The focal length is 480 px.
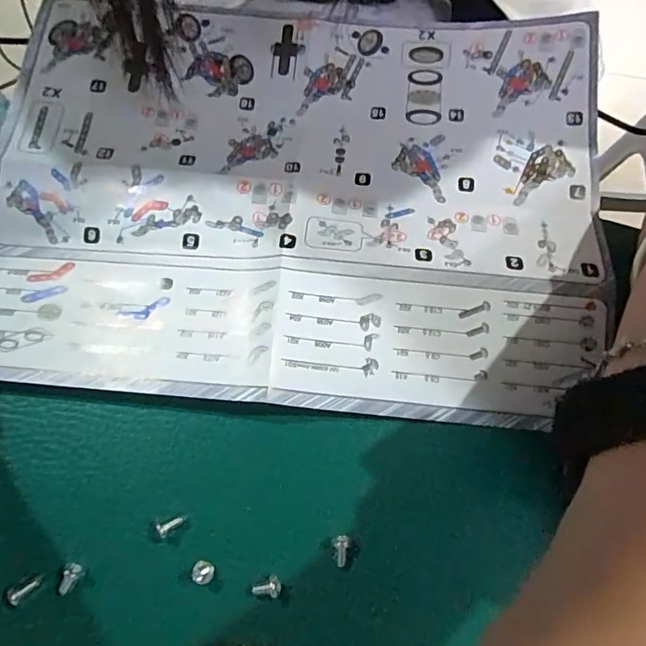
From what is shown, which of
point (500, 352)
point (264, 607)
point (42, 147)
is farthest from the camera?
point (42, 147)

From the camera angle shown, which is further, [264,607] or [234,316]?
[234,316]

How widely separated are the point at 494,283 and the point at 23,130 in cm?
18.8

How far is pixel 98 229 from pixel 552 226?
0.549ft

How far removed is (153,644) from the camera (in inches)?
5.35

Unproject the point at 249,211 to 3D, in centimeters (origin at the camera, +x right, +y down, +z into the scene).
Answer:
(-2.7, -4.1, 18.0)

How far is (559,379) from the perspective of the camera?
0.164 m

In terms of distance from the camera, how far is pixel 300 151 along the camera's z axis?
194 mm

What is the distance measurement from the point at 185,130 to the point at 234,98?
0.025m

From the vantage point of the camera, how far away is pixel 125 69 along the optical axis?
202 millimetres

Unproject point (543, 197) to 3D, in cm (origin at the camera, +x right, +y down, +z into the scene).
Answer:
(8.4, -4.8, 18.7)

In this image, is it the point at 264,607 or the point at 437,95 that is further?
the point at 437,95

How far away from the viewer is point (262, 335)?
160 millimetres

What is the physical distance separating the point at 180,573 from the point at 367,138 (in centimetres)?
17.1

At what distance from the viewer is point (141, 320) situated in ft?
0.544

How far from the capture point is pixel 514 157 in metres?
0.191

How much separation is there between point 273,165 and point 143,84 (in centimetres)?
6.6

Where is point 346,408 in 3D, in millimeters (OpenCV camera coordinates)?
(8, 28, 156)

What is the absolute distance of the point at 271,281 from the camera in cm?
16.7

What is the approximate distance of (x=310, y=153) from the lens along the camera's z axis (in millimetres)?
194

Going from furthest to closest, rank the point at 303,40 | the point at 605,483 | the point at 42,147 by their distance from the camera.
the point at 303,40 → the point at 42,147 → the point at 605,483

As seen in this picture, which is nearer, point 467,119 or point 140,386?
point 140,386

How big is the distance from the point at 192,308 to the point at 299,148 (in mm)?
79
